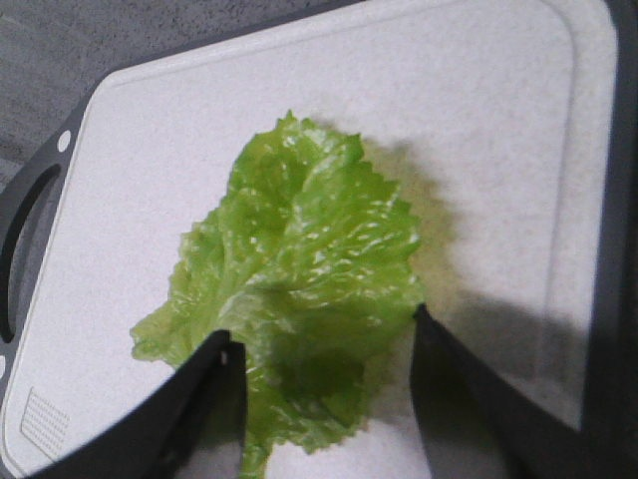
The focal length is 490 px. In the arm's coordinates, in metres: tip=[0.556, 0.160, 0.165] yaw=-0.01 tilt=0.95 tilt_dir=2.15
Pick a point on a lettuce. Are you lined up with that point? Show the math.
Lettuce: at (300, 269)
Spot straight below the gripper: (342, 364)
Offset right in the image ≈ -0.010 m
Offset up in the image ≈ 0.025 m
Image right, in the arm's axes = (cos(yaw), sin(yaw)) = (cos(-0.01), sin(-0.01)) = (1.000, -0.010)
Image up, in the arm's axes = (-sin(yaw), cos(yaw)) = (0.010, 1.000)
Move = offset right × image right + offset up × image up = -0.010 × (1.000, -0.010) + 0.025 × (0.010, 1.000) = (-0.010, 0.025) m
Goal = tip + move = (0.556, 0.160) + (-0.010, 0.025) = (0.546, 0.185) m
Length of the move = √((-0.010)² + 0.025²) = 0.027 m
Lined up (within 0.02 m)? 0.027 ≥ 0.02, so no
